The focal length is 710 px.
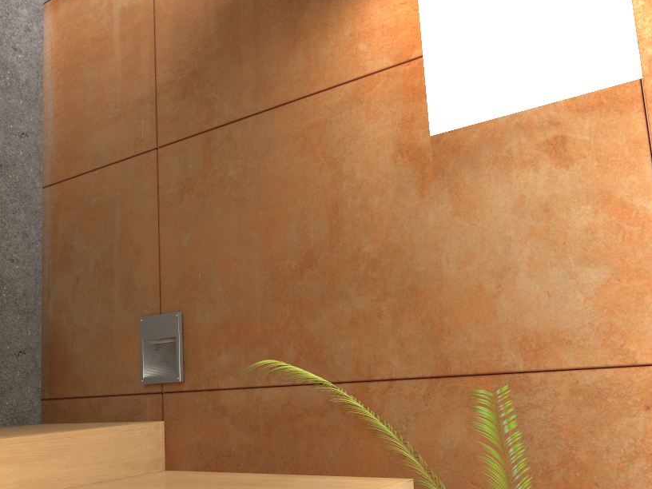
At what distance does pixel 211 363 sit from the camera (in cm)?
255

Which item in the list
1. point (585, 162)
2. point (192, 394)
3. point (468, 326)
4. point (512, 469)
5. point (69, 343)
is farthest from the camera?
point (69, 343)

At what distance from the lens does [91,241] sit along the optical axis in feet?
10.0

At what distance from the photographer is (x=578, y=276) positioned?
1.83 m

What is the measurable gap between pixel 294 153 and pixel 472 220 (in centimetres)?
72

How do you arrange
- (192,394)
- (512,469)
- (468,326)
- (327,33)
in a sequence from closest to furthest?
(512,469) → (468,326) → (327,33) → (192,394)

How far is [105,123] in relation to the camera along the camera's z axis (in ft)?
10.1

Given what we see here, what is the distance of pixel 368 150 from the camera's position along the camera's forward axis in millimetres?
2263

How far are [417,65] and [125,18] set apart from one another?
4.97 feet

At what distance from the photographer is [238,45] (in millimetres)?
2662

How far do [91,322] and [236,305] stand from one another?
825 mm

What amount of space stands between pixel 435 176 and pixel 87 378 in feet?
5.74

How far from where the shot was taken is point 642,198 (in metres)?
1.76

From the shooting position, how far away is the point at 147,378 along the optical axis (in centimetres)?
272

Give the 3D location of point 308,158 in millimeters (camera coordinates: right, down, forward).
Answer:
(-61, -290, 2404)

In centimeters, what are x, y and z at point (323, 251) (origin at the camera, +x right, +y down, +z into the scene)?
(-1, 2, 232)

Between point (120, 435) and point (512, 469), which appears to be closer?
point (512, 469)

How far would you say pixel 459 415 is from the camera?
1977mm

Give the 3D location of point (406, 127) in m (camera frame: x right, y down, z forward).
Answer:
(0.25, -0.36, 2.19)

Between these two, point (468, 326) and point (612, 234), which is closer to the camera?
point (612, 234)

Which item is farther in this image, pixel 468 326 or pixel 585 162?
pixel 468 326

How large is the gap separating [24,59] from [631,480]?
307cm

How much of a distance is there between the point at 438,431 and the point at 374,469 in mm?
248
